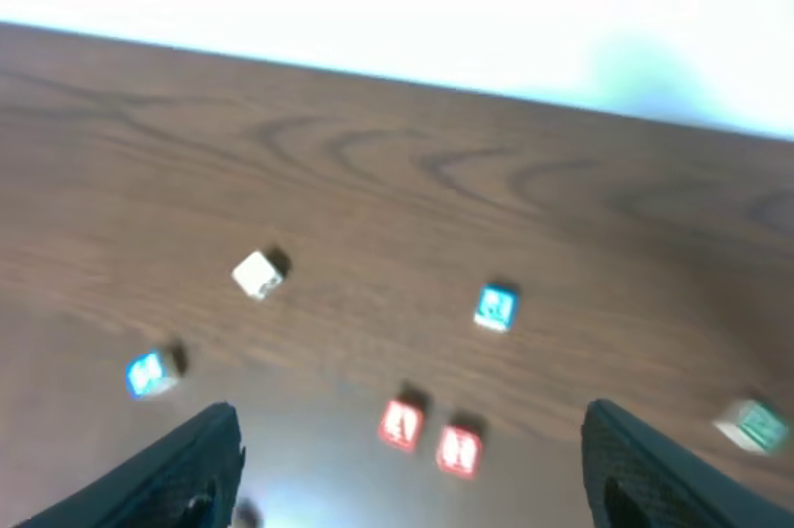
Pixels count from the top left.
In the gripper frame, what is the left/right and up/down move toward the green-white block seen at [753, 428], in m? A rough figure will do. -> right by 0.29, then down by 0.22
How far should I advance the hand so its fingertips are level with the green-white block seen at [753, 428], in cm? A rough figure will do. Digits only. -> 23
